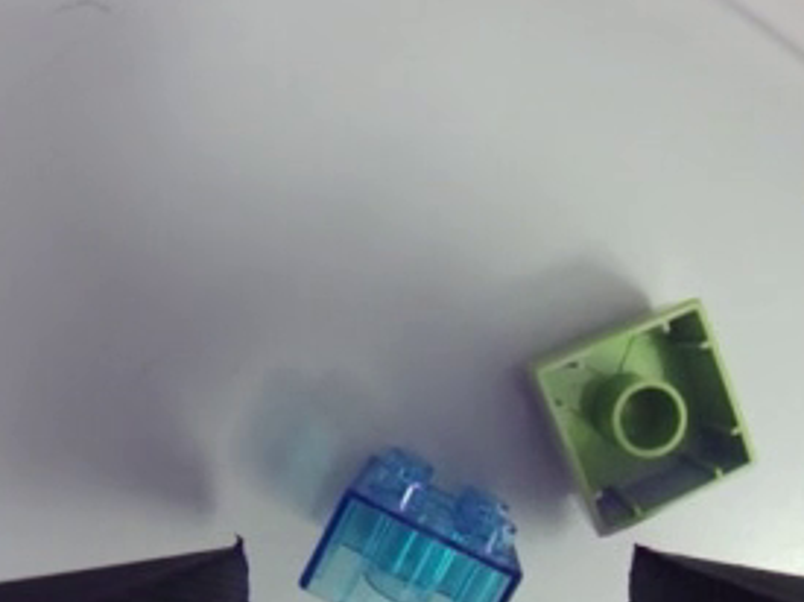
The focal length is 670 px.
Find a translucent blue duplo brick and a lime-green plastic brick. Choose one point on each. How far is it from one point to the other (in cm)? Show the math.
Translucent blue duplo brick: at (410, 568), depth ≈ 10.4 cm
Lime-green plastic brick: at (632, 387), depth ≈ 10.8 cm
Gap across the image ≈ 4.7 cm
Depth gap = 10.8 - 10.4 = 0.4 cm
Total distance = √(gap across the image² + depth gap²) = √(4.7² + 0.4²) = 4.7 cm
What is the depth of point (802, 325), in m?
0.129
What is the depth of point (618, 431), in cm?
10.9
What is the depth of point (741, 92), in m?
0.125
